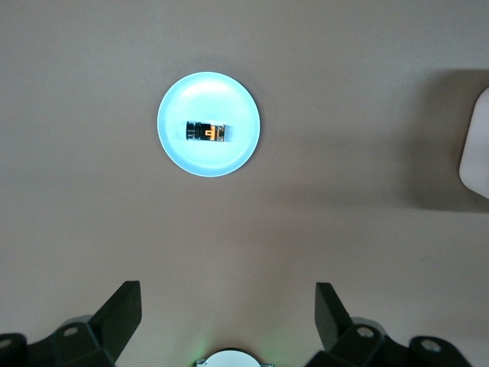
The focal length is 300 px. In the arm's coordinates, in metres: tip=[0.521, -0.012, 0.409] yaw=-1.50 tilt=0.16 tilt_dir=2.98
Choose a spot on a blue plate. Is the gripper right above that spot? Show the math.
Blue plate: pixel (211, 99)
Where the gripper would land: (249, 166)
Error right in the picture ~ -0.065 m
Error up in the picture ~ 0.126 m
Picture right, in the arm's axes = (cos(yaw), sin(yaw)) = (cos(-1.50), sin(-1.50)) = (0.071, -0.997)
Picture up, in the arm's axes = (-sin(yaw), cos(yaw)) = (0.997, 0.071)
Move = error right * picture right + error up * picture up = -0.065 * (0.071, -0.997) + 0.126 * (0.997, 0.071) = (0.121, 0.074) m
Goal = tip + move = (0.521, -0.012) + (0.121, 0.074) = (0.642, 0.062) m
Length of the move = sqrt(0.121**2 + 0.074**2) = 0.142 m
Lined up (within 0.02 m)? 0.142 >= 0.02, so no
